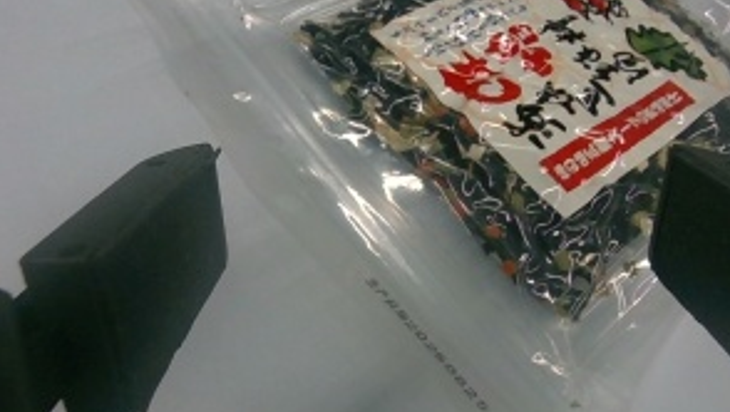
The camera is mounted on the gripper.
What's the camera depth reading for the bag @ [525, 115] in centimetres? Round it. 18 cm
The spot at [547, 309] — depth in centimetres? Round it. 16 cm
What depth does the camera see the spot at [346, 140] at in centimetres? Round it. 19 cm
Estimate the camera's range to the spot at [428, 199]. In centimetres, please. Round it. 18 cm
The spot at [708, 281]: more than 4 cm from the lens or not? Yes
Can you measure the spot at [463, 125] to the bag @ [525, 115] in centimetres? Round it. 2 cm
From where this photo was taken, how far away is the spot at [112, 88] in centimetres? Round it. 19 cm
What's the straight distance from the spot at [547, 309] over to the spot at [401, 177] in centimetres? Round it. 6 cm
